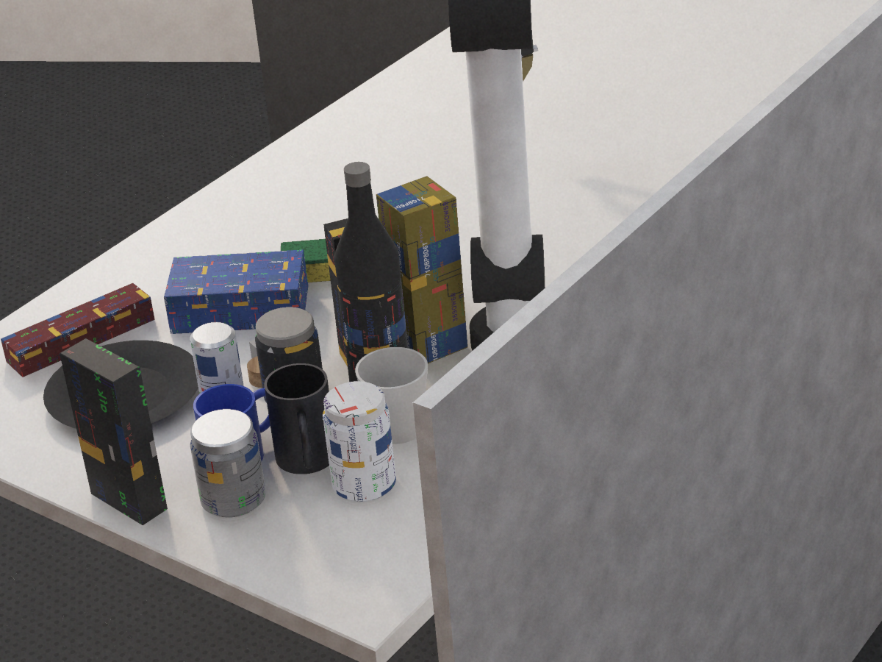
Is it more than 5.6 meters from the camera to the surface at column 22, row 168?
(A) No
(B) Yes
(A)
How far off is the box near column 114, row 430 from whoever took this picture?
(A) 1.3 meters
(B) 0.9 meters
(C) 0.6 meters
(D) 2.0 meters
(D)
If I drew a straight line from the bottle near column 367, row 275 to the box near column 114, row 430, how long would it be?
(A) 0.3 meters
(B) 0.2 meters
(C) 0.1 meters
(A)
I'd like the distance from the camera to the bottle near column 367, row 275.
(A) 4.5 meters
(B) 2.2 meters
(B)
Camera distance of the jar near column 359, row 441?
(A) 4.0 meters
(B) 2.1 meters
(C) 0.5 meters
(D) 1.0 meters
(B)
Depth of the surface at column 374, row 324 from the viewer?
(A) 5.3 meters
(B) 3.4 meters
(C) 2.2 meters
(C)
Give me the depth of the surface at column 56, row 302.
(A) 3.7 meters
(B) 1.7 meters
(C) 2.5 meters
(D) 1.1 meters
(C)
